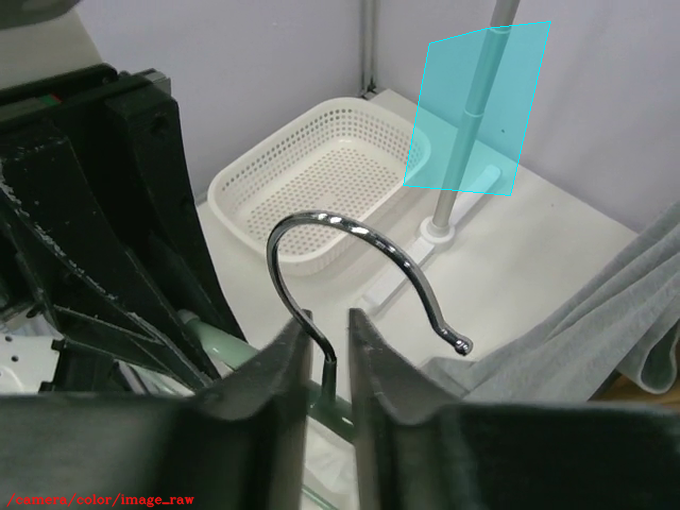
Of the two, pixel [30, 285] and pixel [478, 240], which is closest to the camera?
Pixel [30, 285]
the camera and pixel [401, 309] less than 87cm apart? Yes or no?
Yes
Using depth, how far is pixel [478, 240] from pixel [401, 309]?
18.6cm
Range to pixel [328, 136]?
80.7cm
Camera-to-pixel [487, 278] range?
64.5cm
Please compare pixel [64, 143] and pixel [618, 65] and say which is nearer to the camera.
Pixel [64, 143]
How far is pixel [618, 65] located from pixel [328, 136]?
47.3cm
